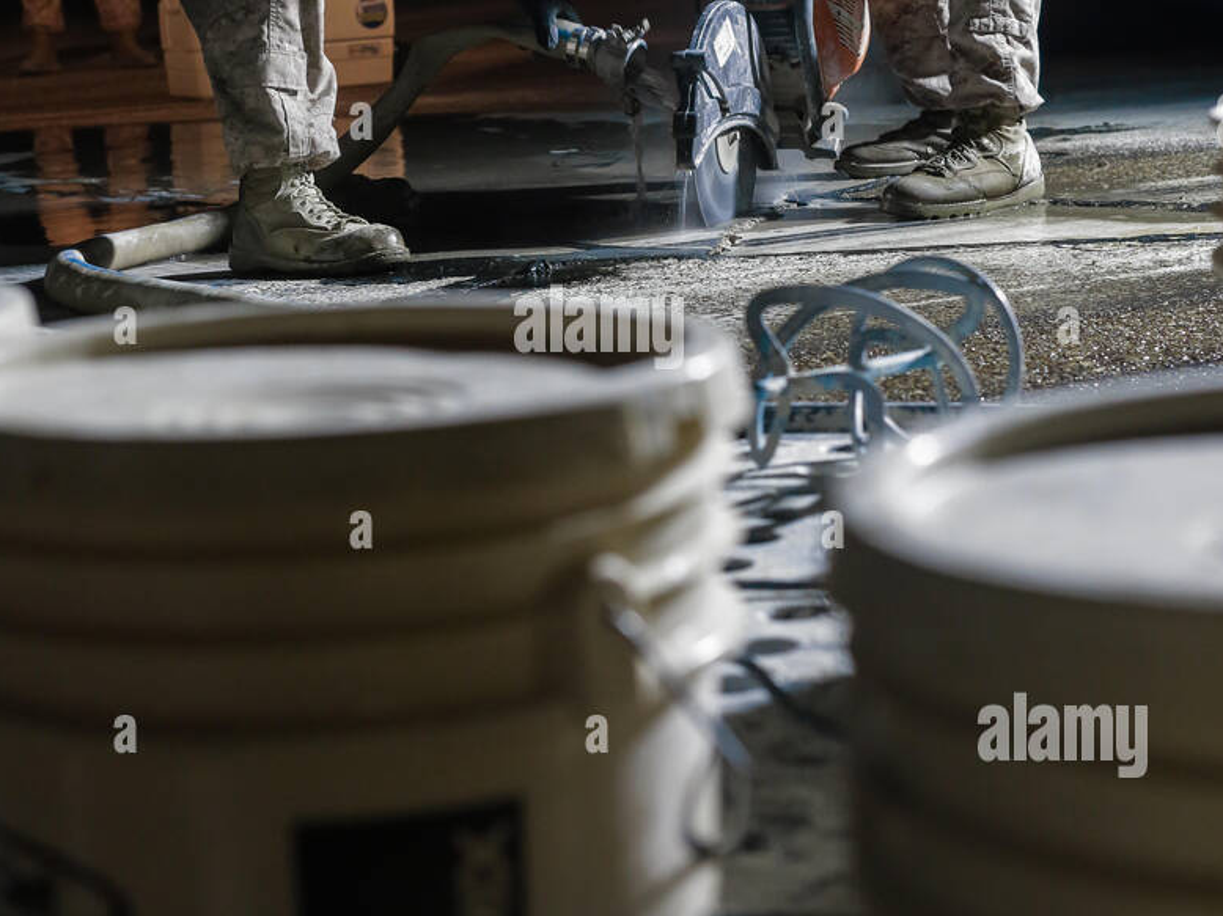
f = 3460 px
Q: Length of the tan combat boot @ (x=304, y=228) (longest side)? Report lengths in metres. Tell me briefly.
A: Best guess, 0.25 metres.
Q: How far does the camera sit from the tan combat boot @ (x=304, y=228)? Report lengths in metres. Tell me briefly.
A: Maybe 4.93 metres.
